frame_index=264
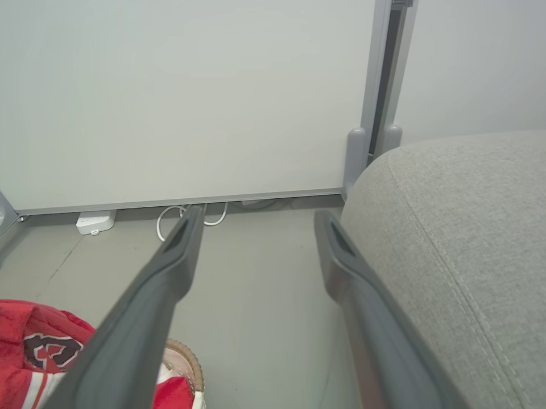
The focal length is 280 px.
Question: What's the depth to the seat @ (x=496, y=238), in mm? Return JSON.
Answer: {"answer_mm": 204}

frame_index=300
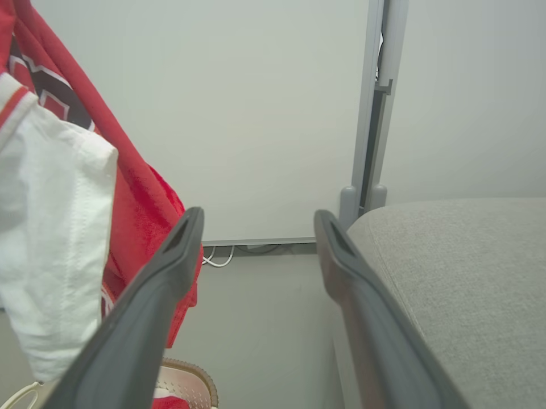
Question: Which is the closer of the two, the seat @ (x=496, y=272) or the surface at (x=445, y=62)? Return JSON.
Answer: {"answer": "seat @ (x=496, y=272)"}

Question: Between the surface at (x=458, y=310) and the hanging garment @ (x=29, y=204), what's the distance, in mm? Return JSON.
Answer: {"answer_mm": 332}

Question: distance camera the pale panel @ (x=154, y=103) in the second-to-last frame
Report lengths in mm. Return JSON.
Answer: {"answer_mm": 577}

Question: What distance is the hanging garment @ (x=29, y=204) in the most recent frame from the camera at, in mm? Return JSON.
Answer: {"answer_mm": 121}

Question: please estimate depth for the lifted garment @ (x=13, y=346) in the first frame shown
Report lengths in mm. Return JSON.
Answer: {"answer_mm": 216}

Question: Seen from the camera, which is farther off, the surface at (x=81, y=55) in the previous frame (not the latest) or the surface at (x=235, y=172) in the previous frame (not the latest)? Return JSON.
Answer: {"answer": "surface at (x=235, y=172) in the previous frame (not the latest)"}

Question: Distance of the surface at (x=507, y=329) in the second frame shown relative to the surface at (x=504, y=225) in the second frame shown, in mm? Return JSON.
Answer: {"answer_mm": 176}

